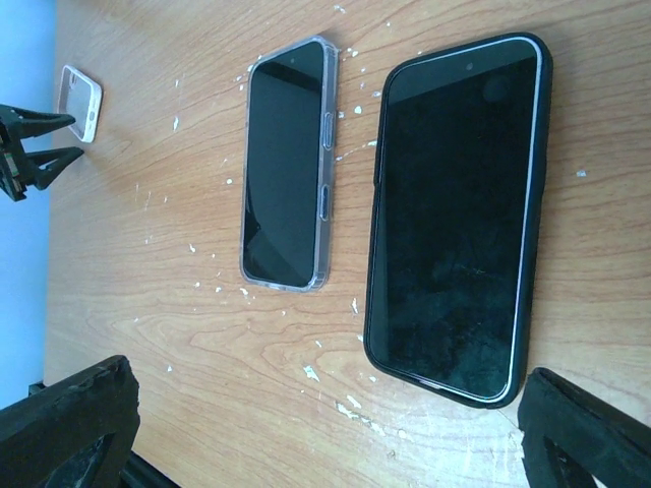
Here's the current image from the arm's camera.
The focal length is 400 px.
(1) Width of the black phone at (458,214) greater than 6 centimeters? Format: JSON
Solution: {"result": true}
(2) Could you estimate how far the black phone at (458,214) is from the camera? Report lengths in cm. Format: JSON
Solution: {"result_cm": 16.9}
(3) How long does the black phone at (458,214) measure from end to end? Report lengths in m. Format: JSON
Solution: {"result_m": 0.151}
